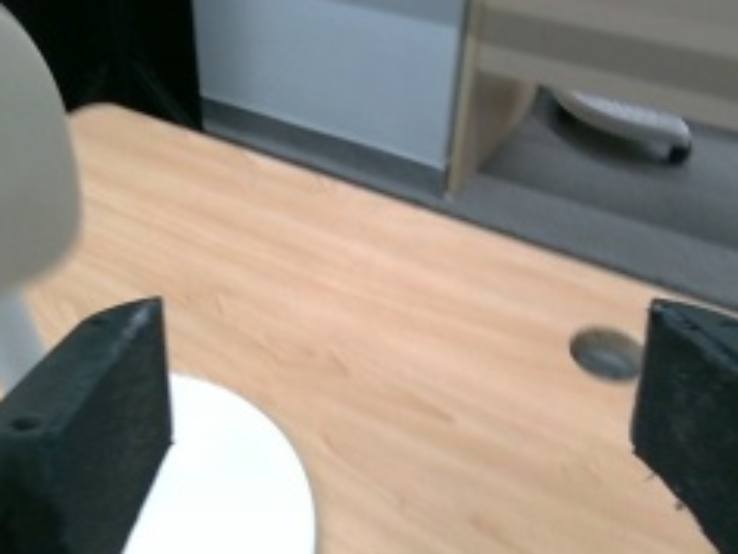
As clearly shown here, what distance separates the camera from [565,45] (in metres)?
1.387

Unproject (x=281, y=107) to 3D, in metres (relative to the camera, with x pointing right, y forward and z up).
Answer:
(-0.232, 1.799, 0.449)

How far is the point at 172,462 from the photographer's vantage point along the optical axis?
0.347 m

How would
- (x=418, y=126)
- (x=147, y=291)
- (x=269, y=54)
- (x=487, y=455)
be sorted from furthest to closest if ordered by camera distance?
1. (x=269, y=54)
2. (x=418, y=126)
3. (x=147, y=291)
4. (x=487, y=455)

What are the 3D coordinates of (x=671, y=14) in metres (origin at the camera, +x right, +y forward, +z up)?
(0.551, 1.264, 0.481)

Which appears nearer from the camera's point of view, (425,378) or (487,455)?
(487,455)

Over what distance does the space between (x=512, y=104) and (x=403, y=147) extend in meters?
0.399

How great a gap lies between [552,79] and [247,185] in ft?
3.402

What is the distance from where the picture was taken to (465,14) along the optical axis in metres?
1.424

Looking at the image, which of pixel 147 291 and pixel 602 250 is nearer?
pixel 147 291

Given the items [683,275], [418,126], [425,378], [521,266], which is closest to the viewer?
[425,378]

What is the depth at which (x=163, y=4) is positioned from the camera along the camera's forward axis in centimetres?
161.5

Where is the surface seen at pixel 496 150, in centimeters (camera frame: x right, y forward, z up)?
(35.0, 188.8, 34.7)

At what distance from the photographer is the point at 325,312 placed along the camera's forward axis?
0.458 meters

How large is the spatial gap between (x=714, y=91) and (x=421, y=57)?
594 millimetres

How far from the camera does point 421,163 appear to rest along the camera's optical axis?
1.674 meters

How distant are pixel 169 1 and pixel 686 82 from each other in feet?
3.807

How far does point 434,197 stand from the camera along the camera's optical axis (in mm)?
1690

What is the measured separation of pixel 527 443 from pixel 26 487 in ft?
1.134

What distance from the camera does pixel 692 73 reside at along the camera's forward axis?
1297 millimetres

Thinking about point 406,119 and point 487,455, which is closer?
point 487,455

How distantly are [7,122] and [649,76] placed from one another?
1364 millimetres

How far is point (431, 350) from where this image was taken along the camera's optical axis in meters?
0.433
